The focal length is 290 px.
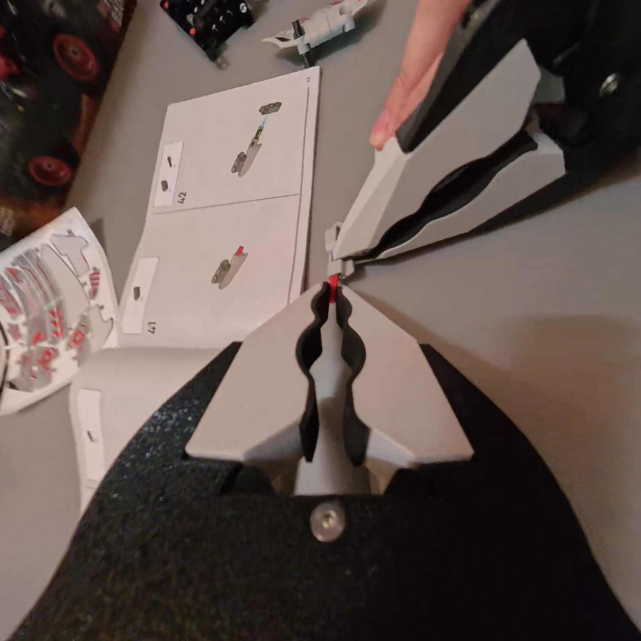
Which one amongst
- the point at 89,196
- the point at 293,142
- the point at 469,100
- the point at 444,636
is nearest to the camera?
the point at 444,636

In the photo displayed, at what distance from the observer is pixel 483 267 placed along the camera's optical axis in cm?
14.3

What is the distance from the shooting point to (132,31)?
0.278 meters

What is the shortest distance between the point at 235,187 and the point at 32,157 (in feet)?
0.537

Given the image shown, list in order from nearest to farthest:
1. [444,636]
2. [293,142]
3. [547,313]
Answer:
1. [444,636]
2. [547,313]
3. [293,142]

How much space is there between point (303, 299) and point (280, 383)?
46mm

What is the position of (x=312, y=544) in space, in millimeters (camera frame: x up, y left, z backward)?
(-36, 1, -47)

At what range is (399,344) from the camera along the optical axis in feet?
0.313

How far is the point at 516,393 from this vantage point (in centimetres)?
12.8

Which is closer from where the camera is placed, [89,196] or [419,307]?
[419,307]

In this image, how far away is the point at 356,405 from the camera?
0.246 ft

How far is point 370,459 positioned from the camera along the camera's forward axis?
0.072 m

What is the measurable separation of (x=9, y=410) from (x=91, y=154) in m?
0.207

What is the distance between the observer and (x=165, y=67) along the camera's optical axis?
25.3 centimetres

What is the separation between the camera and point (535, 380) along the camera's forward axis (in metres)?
0.127

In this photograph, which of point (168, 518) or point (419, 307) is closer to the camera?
point (168, 518)

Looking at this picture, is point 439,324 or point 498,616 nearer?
point 498,616

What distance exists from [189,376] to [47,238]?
17.5cm

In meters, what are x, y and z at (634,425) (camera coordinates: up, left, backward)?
(-0.042, -0.126, -0.113)

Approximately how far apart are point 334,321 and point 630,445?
13.4 cm

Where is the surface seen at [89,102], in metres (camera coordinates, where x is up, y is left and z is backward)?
(0.186, 0.197, -0.260)

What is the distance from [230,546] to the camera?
48 mm

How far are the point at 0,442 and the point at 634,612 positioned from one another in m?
0.356
